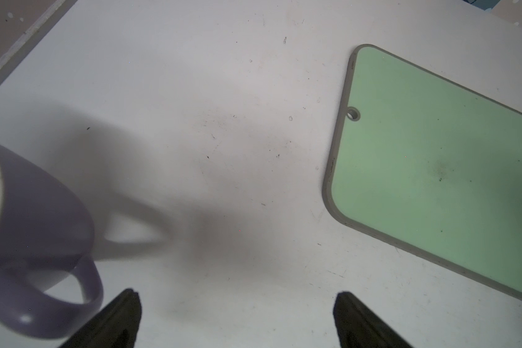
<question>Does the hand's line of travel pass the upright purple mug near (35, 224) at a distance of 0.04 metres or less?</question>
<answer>No</answer>
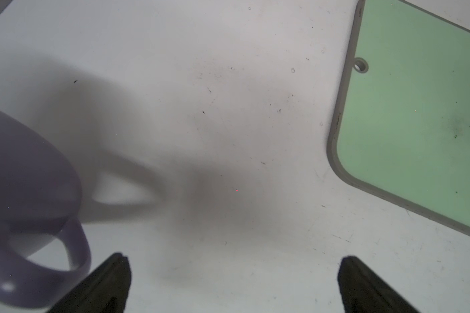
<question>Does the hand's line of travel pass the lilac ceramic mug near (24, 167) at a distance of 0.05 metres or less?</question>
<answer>No</answer>
